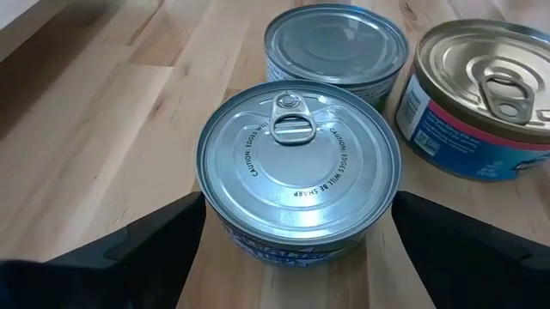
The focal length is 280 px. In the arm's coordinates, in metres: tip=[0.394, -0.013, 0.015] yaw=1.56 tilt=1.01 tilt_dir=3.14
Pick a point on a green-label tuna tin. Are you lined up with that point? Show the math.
Green-label tuna tin: at (298, 155)
Where the gripper would land if lowered vertically: (302, 205)
Gap right in the picture: about -0.001 m
Gap up in the picture: about 0.013 m
Picture right, in the arm's axes = (cos(yaw), sin(yaw)) = (cos(1.56), sin(1.56)) = (0.011, 1.000)
Picture up, in the arm's axes = (-sin(yaw), cos(yaw)) = (-1.000, 0.011)
Move = gap right * picture right + gap up * picture up = -0.001 * (0.011, 1.000) + 0.013 * (-1.000, 0.011) = (-0.013, -0.001) m
New position = tip + move = (0.394, -0.013) + (-0.013, -0.001) = (0.381, -0.014) m
Distance to move = sqrt((-0.013)^2 + (-0.001)^2) = 0.013 m
Lined up (within 0.02 m)? 0.013 < 0.02, so yes
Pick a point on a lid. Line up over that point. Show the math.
Lid: at (484, 57)
Where the gripper would land if lowered vertically: (302, 205)
Gap right in the picture: about 0.096 m
Gap up in the picture: about 0.074 m
Picture right, in the arm's axes = (cos(yaw), sin(yaw)) = (cos(1.56), sin(1.56)) = (0.011, 1.000)
Picture up, in the arm's axes = (-sin(yaw), cos(yaw)) = (-1.000, 0.011)
Move = gap right * picture right + gap up * picture up = 0.096 * (0.011, 1.000) + 0.074 * (-1.000, 0.011) = (-0.073, 0.097) m
New position = tip + move = (0.394, -0.013) + (-0.073, 0.097) = (0.321, 0.084) m
Distance to move = sqrt((-0.073)^2 + 0.097^2) = 0.121 m
Lined up to begin with (within 0.02 m)? 0.121 >= 0.02, so no
